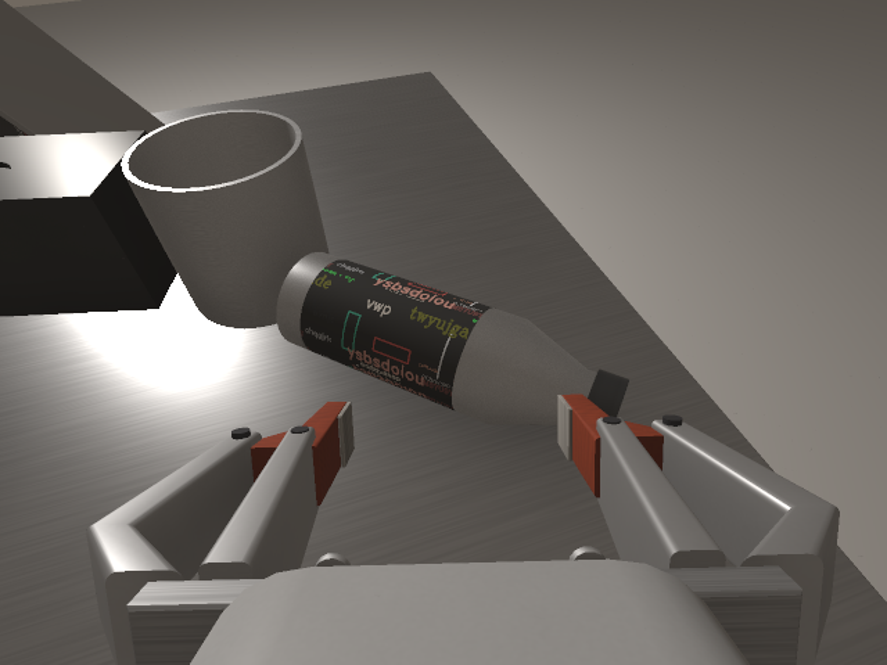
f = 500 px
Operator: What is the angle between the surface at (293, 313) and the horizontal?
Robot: About 61°.
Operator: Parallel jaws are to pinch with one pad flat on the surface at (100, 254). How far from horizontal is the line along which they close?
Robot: About 0°.
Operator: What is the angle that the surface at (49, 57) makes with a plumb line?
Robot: About 48°.
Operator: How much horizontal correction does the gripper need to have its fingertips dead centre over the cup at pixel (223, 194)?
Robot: About 7.8 inches.
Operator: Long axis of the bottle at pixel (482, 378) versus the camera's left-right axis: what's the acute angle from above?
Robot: About 28°.
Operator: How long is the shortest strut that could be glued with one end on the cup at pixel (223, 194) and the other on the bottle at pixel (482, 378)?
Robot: About 0.7 inches.
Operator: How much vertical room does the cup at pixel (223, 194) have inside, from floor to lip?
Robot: About 3.4 inches.
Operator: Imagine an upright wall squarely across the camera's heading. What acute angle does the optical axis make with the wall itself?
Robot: About 44°.
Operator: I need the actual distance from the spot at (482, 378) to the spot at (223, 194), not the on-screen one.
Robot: About 5.7 inches.
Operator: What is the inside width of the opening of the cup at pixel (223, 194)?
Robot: About 3.3 inches.
